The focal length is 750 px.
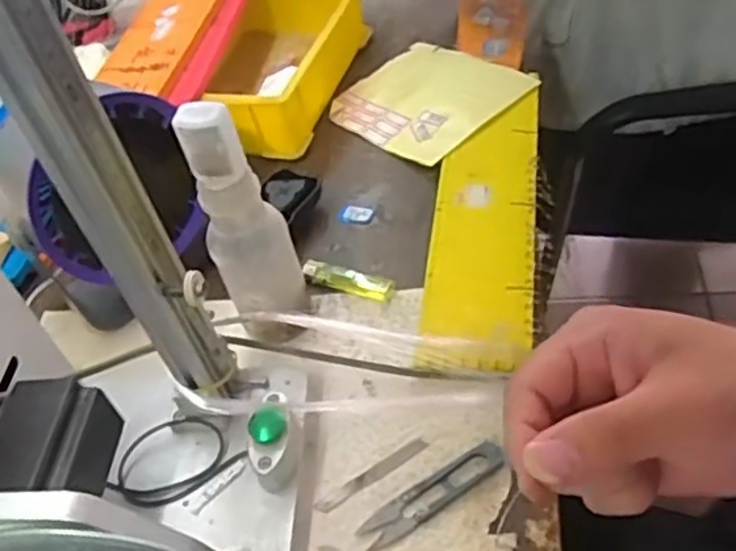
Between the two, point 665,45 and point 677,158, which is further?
point 677,158

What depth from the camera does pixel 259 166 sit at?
0.721 meters

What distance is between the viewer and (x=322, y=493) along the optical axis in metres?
0.481

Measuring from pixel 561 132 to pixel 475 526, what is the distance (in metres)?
0.574

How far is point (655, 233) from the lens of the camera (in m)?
0.976

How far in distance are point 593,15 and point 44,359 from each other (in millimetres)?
682

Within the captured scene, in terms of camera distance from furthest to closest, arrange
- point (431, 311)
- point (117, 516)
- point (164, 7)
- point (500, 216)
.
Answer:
point (164, 7)
point (500, 216)
point (431, 311)
point (117, 516)

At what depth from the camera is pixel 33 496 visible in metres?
0.269

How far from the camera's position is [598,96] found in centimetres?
83.0

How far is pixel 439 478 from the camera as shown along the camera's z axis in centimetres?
47.2

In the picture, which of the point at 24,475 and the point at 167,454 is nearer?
the point at 24,475

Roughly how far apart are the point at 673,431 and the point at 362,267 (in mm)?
362

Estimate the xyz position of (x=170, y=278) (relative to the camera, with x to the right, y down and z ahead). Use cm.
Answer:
(-11.2, 0.1, 42.1)

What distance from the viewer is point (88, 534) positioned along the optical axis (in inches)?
10.26

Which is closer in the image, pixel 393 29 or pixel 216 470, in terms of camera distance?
pixel 216 470

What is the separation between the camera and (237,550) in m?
0.444

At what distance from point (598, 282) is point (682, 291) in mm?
152

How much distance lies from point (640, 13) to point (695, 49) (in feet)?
0.235

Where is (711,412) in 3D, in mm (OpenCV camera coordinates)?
(123, 49, 272)

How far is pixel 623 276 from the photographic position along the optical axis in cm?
138.4

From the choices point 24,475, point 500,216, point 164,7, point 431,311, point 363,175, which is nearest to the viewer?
point 24,475

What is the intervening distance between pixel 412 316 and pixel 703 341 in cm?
29.3

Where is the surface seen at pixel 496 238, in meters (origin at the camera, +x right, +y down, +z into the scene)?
(0.100, -0.029, 0.591)
